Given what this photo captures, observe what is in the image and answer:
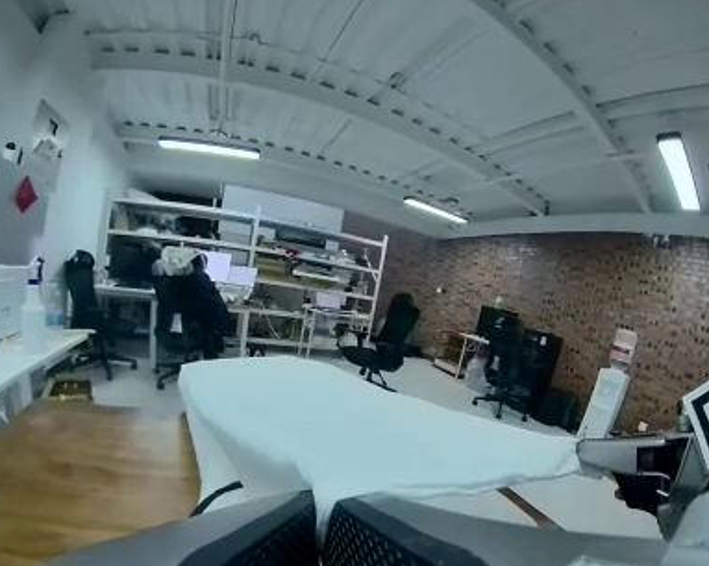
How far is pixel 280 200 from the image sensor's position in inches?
228.60

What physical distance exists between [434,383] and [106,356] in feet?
12.82

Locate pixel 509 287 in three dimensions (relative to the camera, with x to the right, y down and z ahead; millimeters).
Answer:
(2370, 2, 4137)

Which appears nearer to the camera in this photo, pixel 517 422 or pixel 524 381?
pixel 517 422

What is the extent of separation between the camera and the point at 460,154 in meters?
3.06

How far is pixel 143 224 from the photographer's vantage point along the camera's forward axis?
10.968 feet

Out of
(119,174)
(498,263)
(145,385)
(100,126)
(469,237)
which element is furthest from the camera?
(469,237)

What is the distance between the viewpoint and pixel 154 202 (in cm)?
299.4

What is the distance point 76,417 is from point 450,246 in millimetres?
5669

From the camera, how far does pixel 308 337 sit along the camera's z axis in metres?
3.75

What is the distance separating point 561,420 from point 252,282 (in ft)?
12.79

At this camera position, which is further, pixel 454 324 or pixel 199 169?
pixel 454 324

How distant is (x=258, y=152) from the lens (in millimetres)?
2998

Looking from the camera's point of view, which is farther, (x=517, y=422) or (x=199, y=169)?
(x=199, y=169)

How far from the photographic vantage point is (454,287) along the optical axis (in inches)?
201.58

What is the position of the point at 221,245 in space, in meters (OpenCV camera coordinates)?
(-1.650, -0.530, 3.306)

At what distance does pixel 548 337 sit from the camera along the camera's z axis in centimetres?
312.7

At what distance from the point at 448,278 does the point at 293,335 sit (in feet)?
10.27

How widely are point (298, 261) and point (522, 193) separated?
3.14 meters

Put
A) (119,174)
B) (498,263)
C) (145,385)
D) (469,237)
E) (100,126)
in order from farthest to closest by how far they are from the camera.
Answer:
(469,237) > (498,263) > (119,174) > (100,126) > (145,385)

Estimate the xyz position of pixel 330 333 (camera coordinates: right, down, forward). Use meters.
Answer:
(-0.371, 0.801, 4.365)

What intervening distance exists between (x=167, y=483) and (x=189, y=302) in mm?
1966

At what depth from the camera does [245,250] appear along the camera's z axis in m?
3.50
